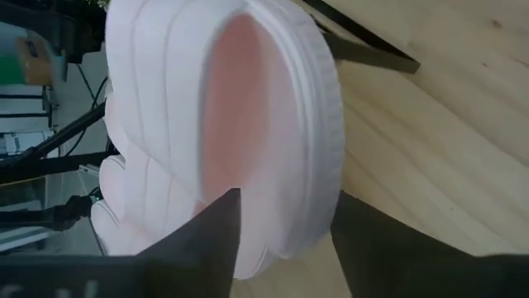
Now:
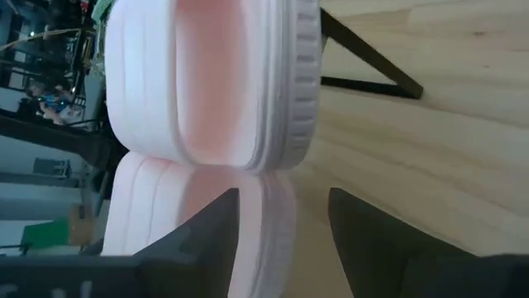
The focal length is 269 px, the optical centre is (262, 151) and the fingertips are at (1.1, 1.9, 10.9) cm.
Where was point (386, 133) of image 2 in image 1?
[373, 97]
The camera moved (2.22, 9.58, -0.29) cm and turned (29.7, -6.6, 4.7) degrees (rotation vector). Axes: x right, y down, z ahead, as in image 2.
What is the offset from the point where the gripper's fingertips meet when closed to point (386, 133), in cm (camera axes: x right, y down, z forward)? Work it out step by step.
Same point in image 1: (373, 97)
Lens distortion: small
With the camera's turn undone = (373, 97) rotated by (-29.7, 6.6, -4.7) degrees = (416, 230)
Shift in y = 230 - 133 = 97 px
Pixels from centre = 230 - 151 = 79 px
Depth = (focal length × move down - pixels from centre × move ahead) / shift = (269 × 9.58 - 79 × (-0.29)) / 97 = (2577.02 - (-22.91)) / 97 = 2599.93 / 97 = 26.8 cm
Right of the camera ≈ 12.5 cm
Down from the camera ≈ -1.7 cm
Offset = (right, down, depth) - fingertips = (12.5, -1.7, 26.8) - (1.1, 1.9, 10.9) = (11.4, -3.6, 15.9) cm
Would closing now pinch that exact spot? no
